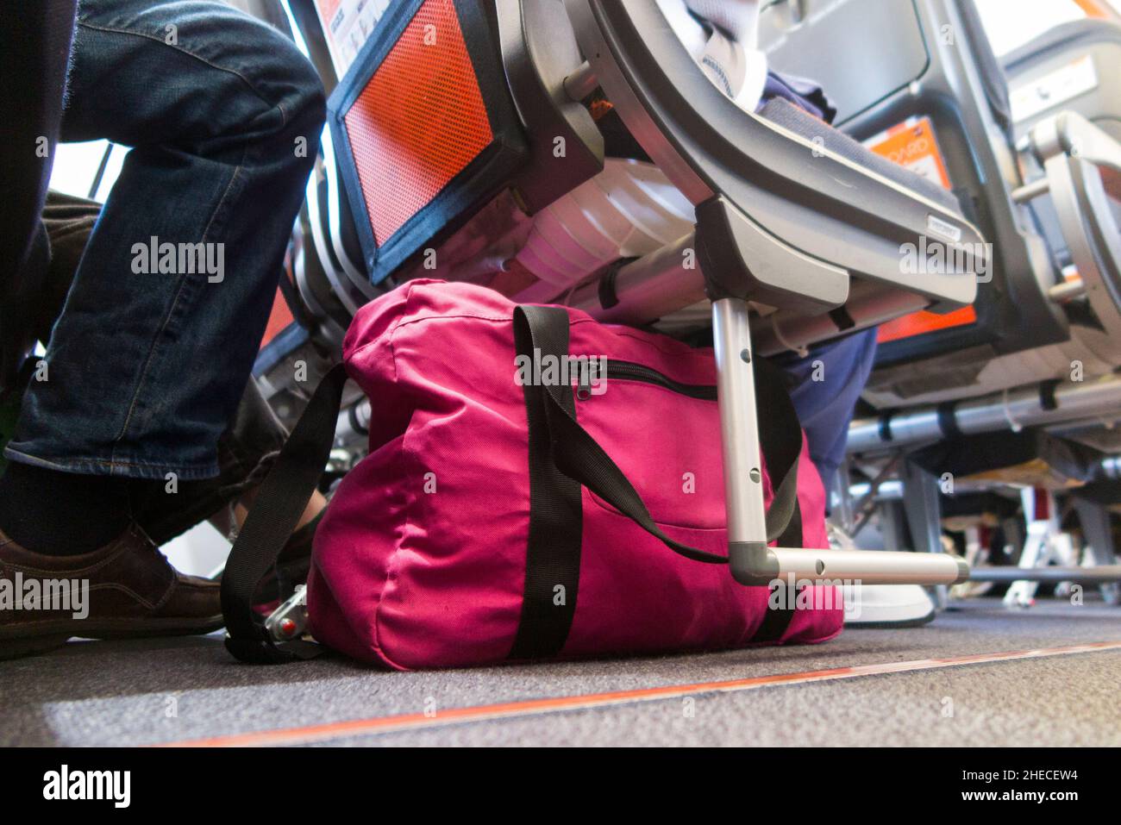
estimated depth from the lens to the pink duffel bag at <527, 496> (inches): 26
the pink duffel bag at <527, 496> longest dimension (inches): 18
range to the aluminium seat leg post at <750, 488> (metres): 0.66
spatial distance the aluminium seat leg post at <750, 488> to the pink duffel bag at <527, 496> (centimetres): 18
